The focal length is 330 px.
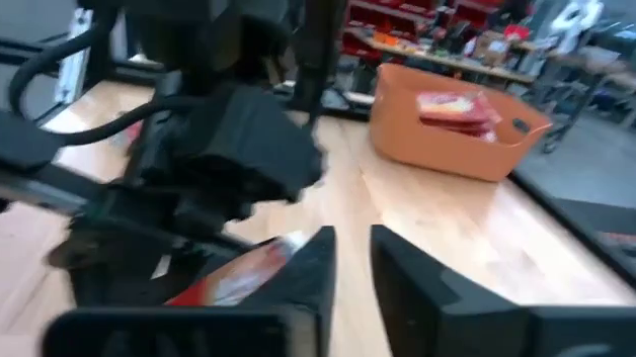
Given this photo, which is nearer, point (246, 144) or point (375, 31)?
point (246, 144)

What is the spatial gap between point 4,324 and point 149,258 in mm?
162

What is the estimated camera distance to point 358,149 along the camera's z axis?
544mm

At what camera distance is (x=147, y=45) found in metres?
0.15

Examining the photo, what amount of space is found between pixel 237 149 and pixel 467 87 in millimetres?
626

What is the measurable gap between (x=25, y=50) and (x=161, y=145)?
59.1cm

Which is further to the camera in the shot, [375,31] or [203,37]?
[375,31]

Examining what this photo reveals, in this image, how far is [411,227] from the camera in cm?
39.6

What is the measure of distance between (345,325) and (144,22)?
0.24 meters

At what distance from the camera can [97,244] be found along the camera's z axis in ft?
0.38

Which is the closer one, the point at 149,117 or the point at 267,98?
the point at 267,98

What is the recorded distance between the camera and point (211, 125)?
0.13m

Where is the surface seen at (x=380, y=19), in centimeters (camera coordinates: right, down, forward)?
(67.7, -173.0, 356.3)

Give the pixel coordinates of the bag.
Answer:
(232,281)

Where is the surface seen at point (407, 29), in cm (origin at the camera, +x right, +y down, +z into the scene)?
(94.4, -156.8, 344.7)

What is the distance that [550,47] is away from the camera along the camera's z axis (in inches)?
113.69

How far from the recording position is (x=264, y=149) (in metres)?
0.13

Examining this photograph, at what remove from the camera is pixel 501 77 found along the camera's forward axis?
3.19 metres
